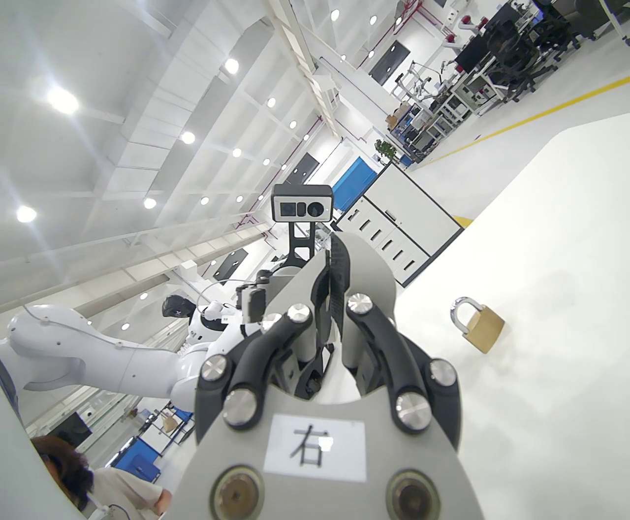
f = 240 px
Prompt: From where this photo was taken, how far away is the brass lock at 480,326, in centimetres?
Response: The camera is 25.9 centimetres from the brass lock at 480,326.

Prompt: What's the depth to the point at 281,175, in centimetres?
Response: Close to 648.1 centimetres.

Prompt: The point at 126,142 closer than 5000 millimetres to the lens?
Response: yep

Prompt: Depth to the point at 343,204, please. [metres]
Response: Looks like 1.995 metres.

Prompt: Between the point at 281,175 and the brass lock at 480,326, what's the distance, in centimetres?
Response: Just about 668.2 centimetres.

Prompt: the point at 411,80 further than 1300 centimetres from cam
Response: nope

